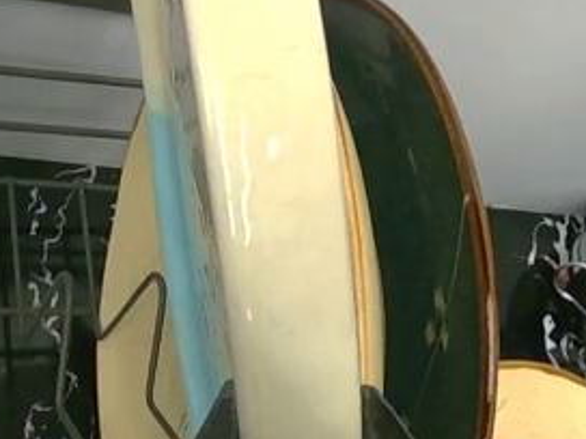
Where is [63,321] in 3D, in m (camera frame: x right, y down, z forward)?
(-0.098, 0.044, 0.361)

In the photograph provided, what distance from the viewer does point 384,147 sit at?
210mm

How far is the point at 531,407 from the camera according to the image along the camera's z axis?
411 mm

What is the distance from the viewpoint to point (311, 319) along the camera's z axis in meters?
0.10

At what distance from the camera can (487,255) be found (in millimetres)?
175

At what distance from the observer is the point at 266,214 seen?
0.318 feet

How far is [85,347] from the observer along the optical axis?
361 millimetres

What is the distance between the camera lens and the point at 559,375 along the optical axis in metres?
0.42

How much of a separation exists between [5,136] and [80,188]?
0.04 meters

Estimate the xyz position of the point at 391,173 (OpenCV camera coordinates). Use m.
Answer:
(0.024, -0.011, 0.208)

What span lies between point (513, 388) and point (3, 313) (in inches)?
9.50

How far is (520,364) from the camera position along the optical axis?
16.18 inches

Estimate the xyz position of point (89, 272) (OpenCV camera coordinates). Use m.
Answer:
(-0.090, 0.024, 0.378)

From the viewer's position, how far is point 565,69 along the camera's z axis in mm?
398

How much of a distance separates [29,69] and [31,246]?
0.08 m
